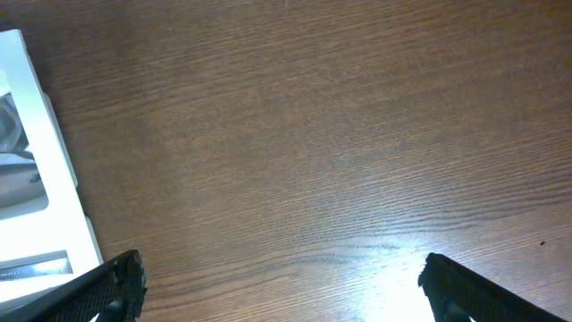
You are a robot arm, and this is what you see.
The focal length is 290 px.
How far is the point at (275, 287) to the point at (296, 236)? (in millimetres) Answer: 51mm.
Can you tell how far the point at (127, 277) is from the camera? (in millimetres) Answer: 85mm.
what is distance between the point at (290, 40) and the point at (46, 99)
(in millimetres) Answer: 206mm.
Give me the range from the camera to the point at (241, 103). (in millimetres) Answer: 250mm.
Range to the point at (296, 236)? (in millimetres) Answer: 260mm.
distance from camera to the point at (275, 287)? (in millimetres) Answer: 263mm.
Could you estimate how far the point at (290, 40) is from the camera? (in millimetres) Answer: 248mm.
